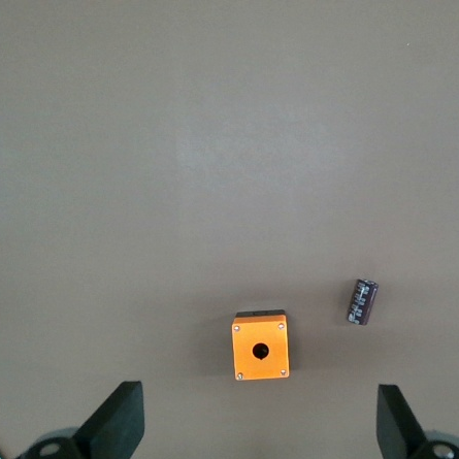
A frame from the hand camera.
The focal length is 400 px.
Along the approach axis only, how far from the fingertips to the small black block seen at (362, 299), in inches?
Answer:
16 in.
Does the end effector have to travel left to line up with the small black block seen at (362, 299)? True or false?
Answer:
False.
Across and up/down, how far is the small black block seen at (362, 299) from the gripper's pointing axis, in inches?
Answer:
Right 5 in, then down 2 in.
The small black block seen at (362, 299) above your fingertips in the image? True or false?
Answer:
True.
